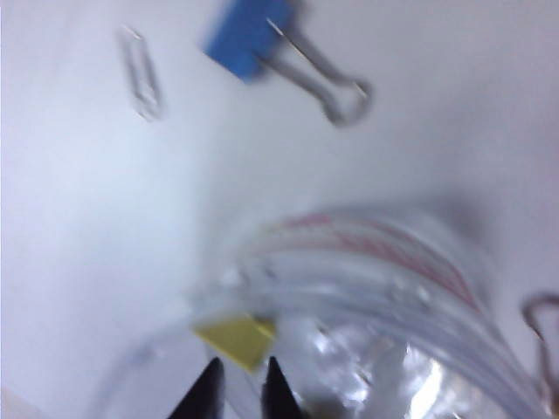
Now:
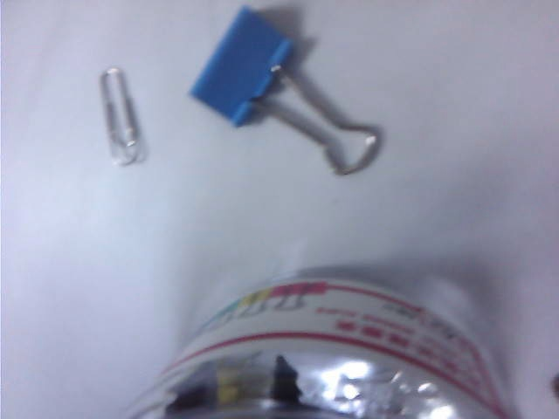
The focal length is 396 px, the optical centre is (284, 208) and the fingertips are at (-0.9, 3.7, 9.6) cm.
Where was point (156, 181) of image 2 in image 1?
[175, 132]
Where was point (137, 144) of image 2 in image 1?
[158, 100]
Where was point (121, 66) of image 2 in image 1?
[140, 31]
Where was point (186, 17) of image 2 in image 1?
out of view
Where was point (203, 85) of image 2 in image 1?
[216, 45]
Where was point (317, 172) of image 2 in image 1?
[316, 123]
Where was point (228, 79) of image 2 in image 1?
[237, 40]
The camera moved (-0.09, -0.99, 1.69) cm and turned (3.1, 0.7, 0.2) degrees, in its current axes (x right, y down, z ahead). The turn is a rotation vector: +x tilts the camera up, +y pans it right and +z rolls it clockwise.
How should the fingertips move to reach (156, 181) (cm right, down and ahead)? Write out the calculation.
Match in image 1: (175, 132)
Lens distortion: small
Without the rotation = (175, 132) rotated by (-3.1, -0.7, -0.2) degrees = (171, 154)
Parallax in y = 154 - 181 = -27 px
Pixels from centre = 154 - 208 = -54 px
Depth = (focal length * move down - pixels from centre * move ahead) / parallax = (396 * (-0.99) - (-54) * 1.69) / (-27) = (-392.04 - (-91.26)) / (-27) = -300.78 / (-27) = 11.1 cm
Right of the camera = (x - centre x) * depth / focal length = (156 - 284) * 11.1 / 396 = -3.6 cm
Down from the camera = (y - centre y) * depth / focal length = (181 - 208) * 11.1 / 396 = -0.8 cm
Offset = (right, down, depth) - fingertips = (-3.6, -0.8, 11.1) - (-0.9, 3.7, 9.6) = (-2.7, -4.5, 1.5) cm
Between the fingers? no
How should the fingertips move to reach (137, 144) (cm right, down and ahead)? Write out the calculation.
Match in image 1: (158, 100)
Lens distortion: small
Without the rotation = (158, 100) rotated by (-3.1, -0.7, -0.2) degrees = (154, 123)
Parallax in y = 123 - 144 = -21 px
Pixels from centre = 123 - 208 = -85 px
Depth = (focal length * move down - pixels from centre * move ahead) / parallax = (396 * (-0.99) - (-85) * 1.69) / (-21) = (-392.04 - (-143.65)) / (-21) = -248.39 / (-21) = 11.8 cm
Right of the camera = (x - centre x) * depth / focal length = (137 - 284) * 11.8 / 396 = -4.4 cm
Down from the camera = (y - centre y) * depth / focal length = (144 - 208) * 11.8 / 396 = -1.9 cm
Offset = (right, down, depth) - fingertips = (-4.4, -1.9, 11.8) - (-0.9, 3.7, 9.6) = (-3.5, -5.6, 2.2) cm
Between the fingers? no
